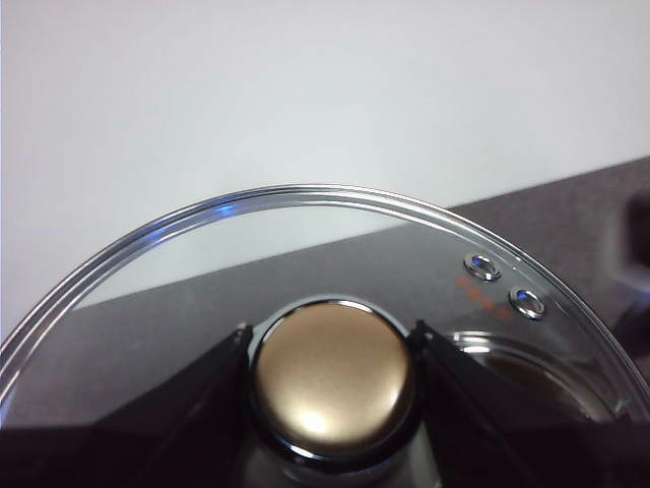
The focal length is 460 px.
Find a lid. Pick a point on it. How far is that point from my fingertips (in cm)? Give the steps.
Where the fingertips would meet: pixel (332, 337), depth ~ 13.3 cm
Lid: pixel (312, 279), depth ~ 77.2 cm
Forward = object depth - fingertip depth = 77.2 - 13.3 = 63.9 cm
Right of the fingertips ~ -3.4 cm
Down from the fingertips ~ 3.1 cm
Straight-line distance = sqrt(forward**2 + right**2 + down**2) = sqrt(63.9**2 + (-3.4)**2 + 3.1**2) = 64.1 cm
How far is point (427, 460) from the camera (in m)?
0.138
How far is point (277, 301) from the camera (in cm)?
74.0
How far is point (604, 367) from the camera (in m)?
0.167
